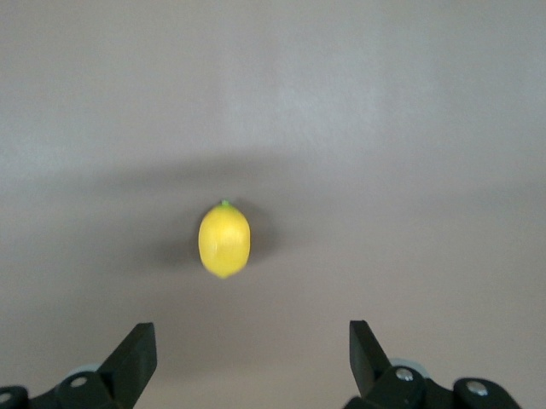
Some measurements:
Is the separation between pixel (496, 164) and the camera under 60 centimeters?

Yes.

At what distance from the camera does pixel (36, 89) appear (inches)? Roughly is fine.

The distance between the lens and pixel (36, 89) is 15 inches.

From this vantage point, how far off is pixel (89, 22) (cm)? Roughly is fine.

Pixel (89, 22) lies at roughly 38 centimeters from the camera.

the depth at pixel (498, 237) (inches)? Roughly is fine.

The distance between the lens and pixel (498, 237) is 18 inches.

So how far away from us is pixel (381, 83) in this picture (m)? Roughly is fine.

The distance from the camera to pixel (381, 83) is 0.41 meters.

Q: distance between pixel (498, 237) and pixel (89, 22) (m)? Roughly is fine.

The distance from pixel (498, 237) to pixel (89, 22) is 0.59 meters.

